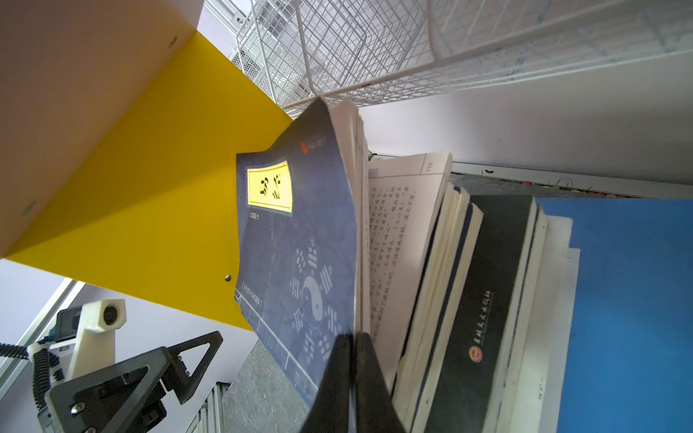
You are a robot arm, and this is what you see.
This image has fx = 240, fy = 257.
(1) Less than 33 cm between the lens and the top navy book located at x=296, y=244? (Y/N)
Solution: Y.
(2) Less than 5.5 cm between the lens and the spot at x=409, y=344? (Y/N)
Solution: N.
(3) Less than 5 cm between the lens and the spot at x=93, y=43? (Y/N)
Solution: N.
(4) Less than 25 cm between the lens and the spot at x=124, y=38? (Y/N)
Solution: Y.
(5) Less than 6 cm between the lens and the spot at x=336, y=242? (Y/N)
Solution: N.
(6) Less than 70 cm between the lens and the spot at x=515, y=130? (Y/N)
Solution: Y.
